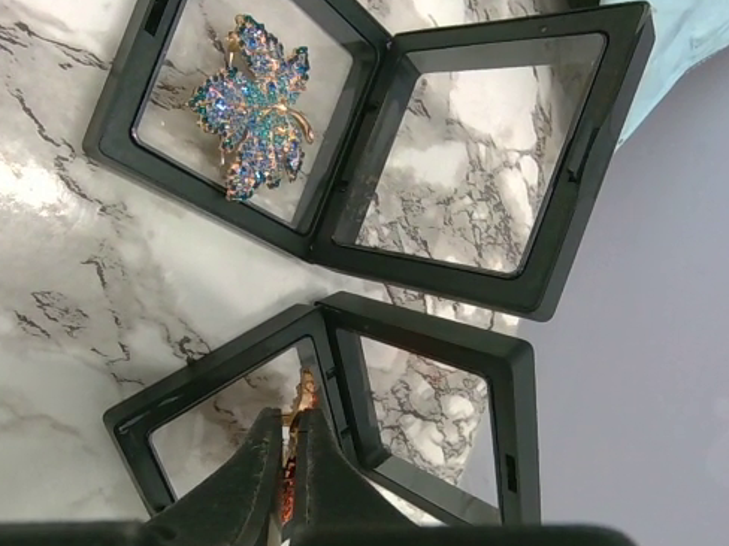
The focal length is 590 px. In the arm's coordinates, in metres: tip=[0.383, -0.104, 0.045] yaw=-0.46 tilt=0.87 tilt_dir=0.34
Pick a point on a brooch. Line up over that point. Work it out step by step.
Brooch: at (245, 109)
Where the gripper would land: (226, 388)
Error right in the image ≈ -0.002 m
Error up in the image ≈ 0.075 m
Image right, in the arm's axes = (cos(yaw), sin(yaw)) = (cos(-0.46), sin(-0.46)) = (0.896, -0.444)
Image up, in the arm's axes = (-sin(yaw), cos(yaw)) = (0.444, 0.896)
Move = error right × image right + error up × image up = -0.002 × (0.896, -0.444) + 0.075 × (0.444, 0.896) = (0.032, 0.068) m
Goal = tip + move = (0.383, -0.104) + (0.032, 0.068) = (0.415, -0.036) m
Length of the move = √(0.032² + 0.068²) = 0.075 m
Lined up before the move (within 0.02 m)? 0.075 ≥ 0.02, so no
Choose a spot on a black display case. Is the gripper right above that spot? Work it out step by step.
Black display case: at (607, 36)
Where the gripper would land: (226, 388)
Error right in the image ≈ 0.052 m
Error up in the image ≈ 0.088 m
Image right, in the arm's axes = (cos(yaw), sin(yaw)) = (cos(-0.46), sin(-0.46)) = (0.896, -0.444)
Image up, in the arm's axes = (-sin(yaw), cos(yaw)) = (0.444, 0.896)
Move = error right × image right + error up × image up = 0.052 × (0.896, -0.444) + 0.088 × (0.444, 0.896) = (0.086, 0.056) m
Goal = tip + move = (0.383, -0.104) + (0.086, 0.056) = (0.469, -0.048) m
Length of the move = √(0.086² + 0.056²) = 0.103 m
Lined up (within 0.02 m)? 0.103 ≥ 0.02, so no
